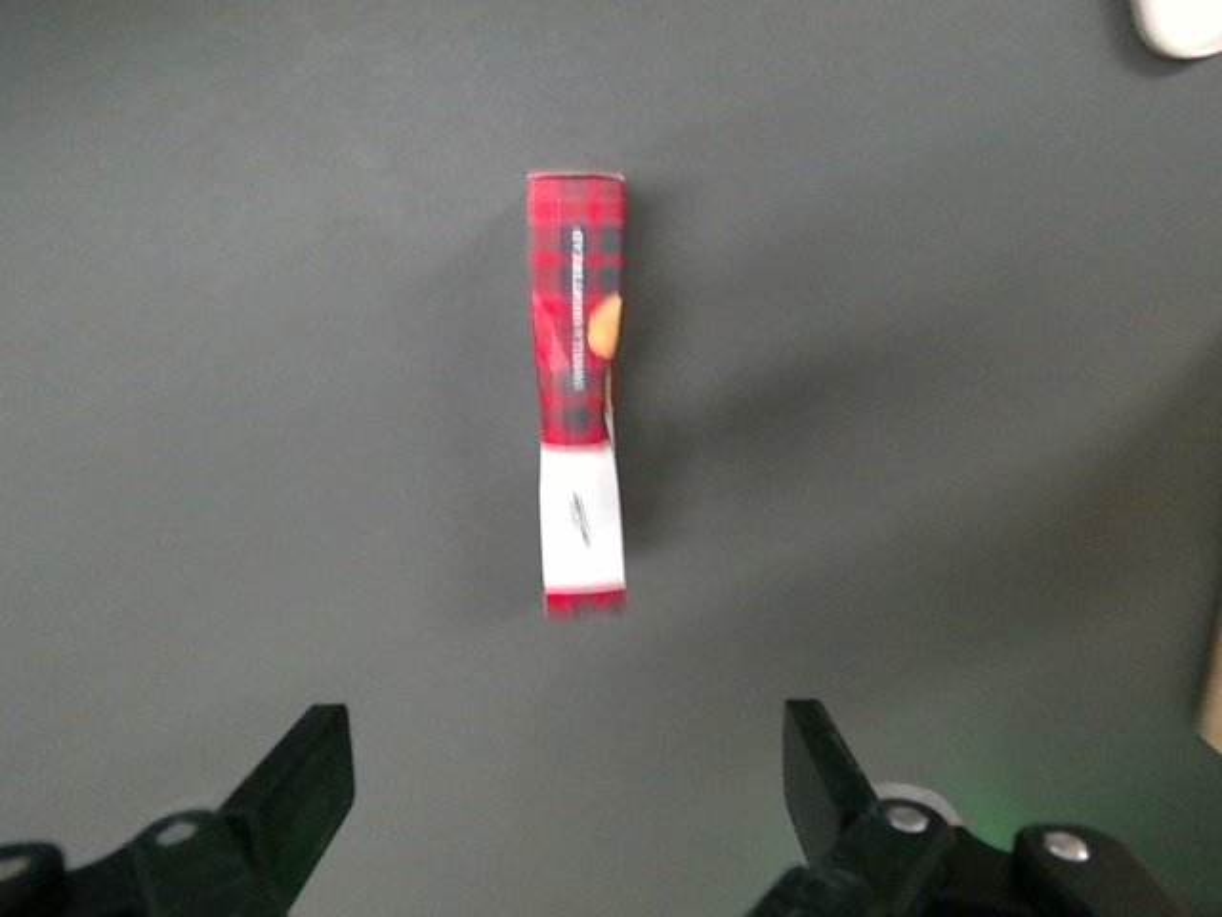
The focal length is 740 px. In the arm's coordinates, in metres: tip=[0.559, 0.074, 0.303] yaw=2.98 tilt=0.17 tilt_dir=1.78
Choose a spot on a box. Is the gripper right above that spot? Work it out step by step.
Box: pixel (577, 392)
Spot straight below the gripper: (561, 448)
Offset right in the picture ~ 0.008 m
Offset up in the picture ~ 0.027 m
Picture right, in the arm's axes = (cos(yaw), sin(yaw)) = (cos(2.98), sin(2.98)) = (-0.987, 0.161)
Picture up, in the arm's axes = (-sin(yaw), cos(yaw)) = (-0.161, -0.987)
Move = offset right * picture right + offset up * picture up = 0.008 * (-0.987, 0.161) + 0.027 * (-0.161, -0.987) = (-0.012, -0.025) m
Goal = tip + move = (0.559, 0.074) + (-0.012, -0.025) = (0.547, 0.049) m
Distance to move = sqrt((-0.012)**2 + (-0.025)**2) = 0.028 m
Lined up (within 0.02 m)? 0.028 >= 0.02, so no
